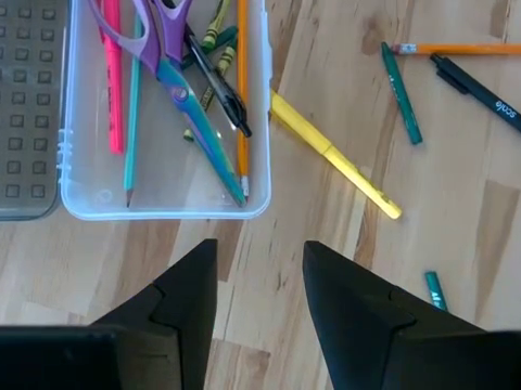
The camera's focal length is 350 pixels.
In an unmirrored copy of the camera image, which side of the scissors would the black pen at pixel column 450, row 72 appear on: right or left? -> right
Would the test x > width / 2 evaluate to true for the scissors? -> no
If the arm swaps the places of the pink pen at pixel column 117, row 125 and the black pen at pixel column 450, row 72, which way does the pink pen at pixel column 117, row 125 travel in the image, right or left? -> right
